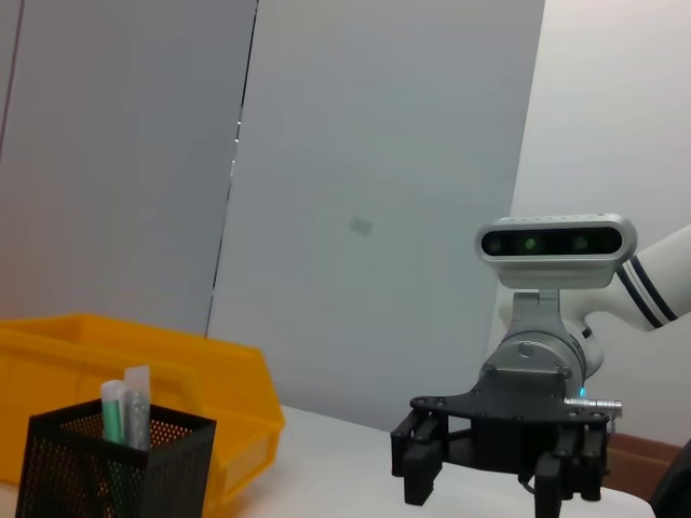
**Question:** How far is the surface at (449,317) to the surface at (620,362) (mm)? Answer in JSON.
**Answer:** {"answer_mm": 2154}

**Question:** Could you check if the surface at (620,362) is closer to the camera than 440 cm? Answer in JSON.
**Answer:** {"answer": true}

